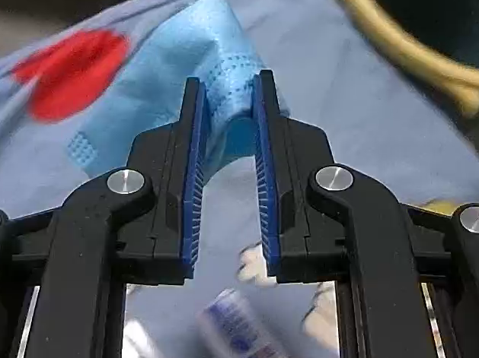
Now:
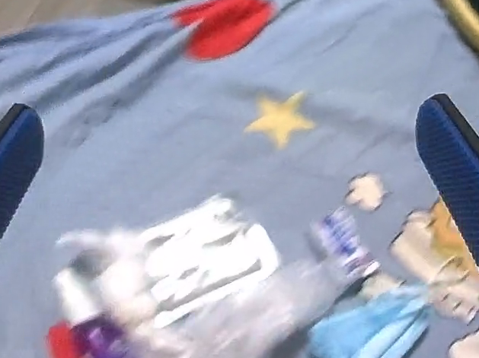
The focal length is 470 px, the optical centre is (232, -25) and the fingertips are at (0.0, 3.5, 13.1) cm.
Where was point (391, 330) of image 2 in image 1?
out of view
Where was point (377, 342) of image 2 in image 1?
out of view
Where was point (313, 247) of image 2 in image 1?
[201, 343]
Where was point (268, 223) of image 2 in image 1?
[145, 318]
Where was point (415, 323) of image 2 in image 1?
out of view
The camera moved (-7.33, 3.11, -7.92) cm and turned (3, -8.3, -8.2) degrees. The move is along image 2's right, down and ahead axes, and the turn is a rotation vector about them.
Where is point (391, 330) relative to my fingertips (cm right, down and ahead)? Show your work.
In image 1: out of view, so can't triangulate
Estimated depth: about 21.3 cm
Right of the camera: about 9.6 cm
Down from the camera: about 21.6 cm
Offset = (right, down, depth) - fingertips = (9.6, 21.6, 21.3) - (0.0, 3.5, 13.1) = (9.6, 18.1, 8.2) cm
Would the fingertips close on that exact spot? no
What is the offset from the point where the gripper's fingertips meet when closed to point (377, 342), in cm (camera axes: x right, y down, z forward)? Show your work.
In image 1: out of view, so can't triangulate
Estimated depth: about 20.8 cm
Right of the camera: about 8.7 cm
Down from the camera: about 22.1 cm
Offset = (right, down, depth) - fingertips = (8.7, 22.1, 20.8) - (0.0, 3.5, 13.1) = (8.7, 18.6, 7.7) cm
Would the fingertips close on that exact spot? no
